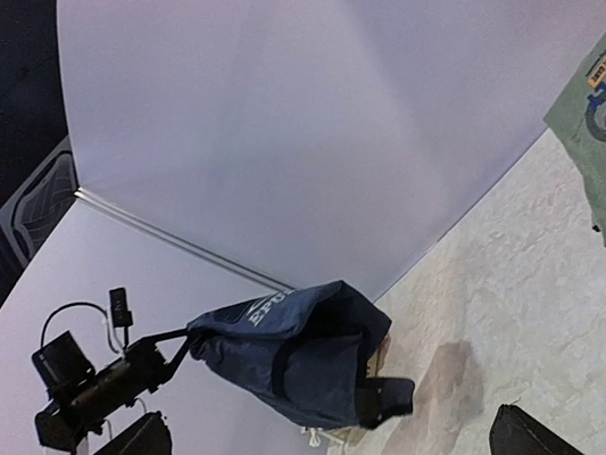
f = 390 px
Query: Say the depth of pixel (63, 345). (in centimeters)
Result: approx. 42.4 centimeters
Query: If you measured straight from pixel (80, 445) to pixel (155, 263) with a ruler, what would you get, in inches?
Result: approx. 25.4 inches
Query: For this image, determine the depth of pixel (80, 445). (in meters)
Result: approx. 0.436 meters
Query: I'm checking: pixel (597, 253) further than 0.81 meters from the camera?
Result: nope
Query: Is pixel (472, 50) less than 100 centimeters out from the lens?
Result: yep
